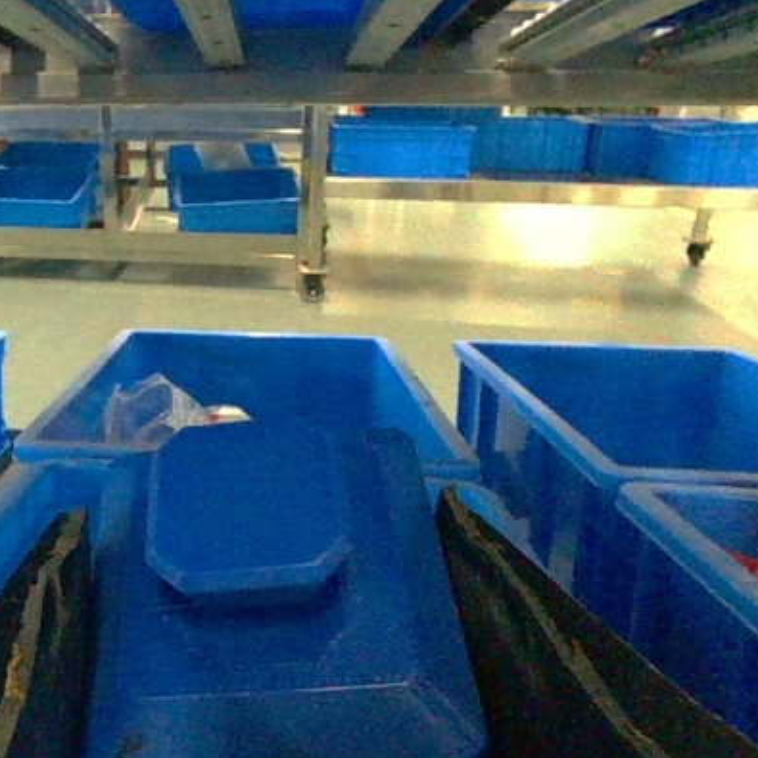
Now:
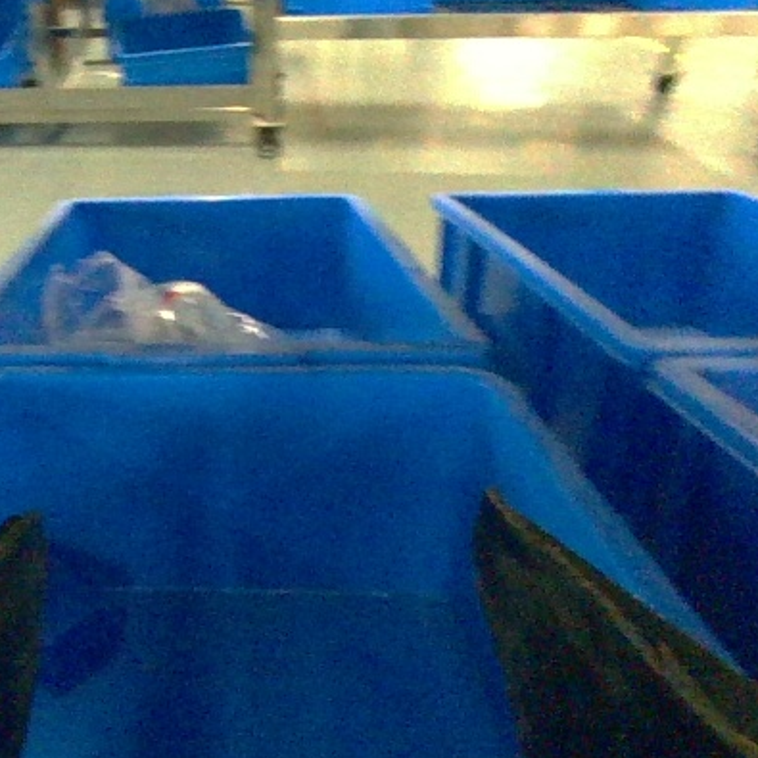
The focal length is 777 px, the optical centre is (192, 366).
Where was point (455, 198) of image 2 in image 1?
[472, 344]
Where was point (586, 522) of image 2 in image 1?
hidden
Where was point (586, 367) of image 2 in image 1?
[573, 492]
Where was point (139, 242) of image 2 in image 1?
[189, 369]
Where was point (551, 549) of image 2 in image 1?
on the gripper
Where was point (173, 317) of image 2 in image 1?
hidden
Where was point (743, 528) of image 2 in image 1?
[688, 625]
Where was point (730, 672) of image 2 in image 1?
on the gripper
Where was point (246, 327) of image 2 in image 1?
hidden
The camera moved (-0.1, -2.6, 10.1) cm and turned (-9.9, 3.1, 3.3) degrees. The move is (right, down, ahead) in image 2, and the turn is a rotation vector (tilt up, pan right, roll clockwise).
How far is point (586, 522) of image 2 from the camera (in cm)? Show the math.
Match in image 1: hidden, so can't triangulate
Depth by eye ≈ 31.0 cm
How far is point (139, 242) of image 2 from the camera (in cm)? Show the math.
Match in image 1: (189, 369)
Lens distortion: small
Corrected for the turn = (189, 369) rotated by (9.9, -3.1, -3.3) degrees = (143, 235)
Shift in y = 235 - 242 = -7 px, too small to triangulate
Depth by eye ≈ 90.0 cm
